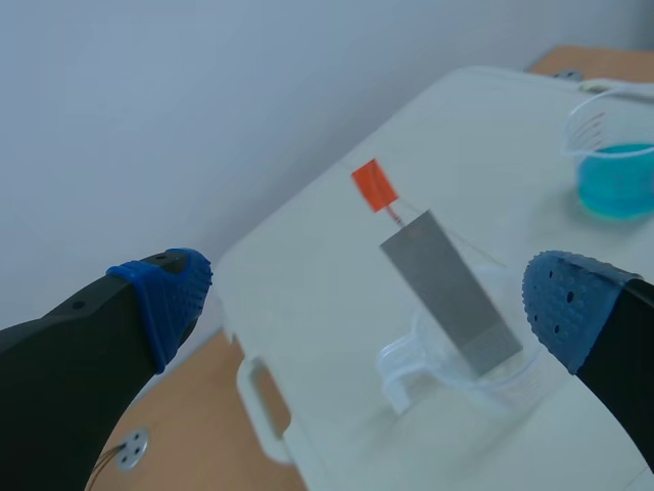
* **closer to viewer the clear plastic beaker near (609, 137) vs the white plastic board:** The clear plastic beaker
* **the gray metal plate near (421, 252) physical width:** 41 mm
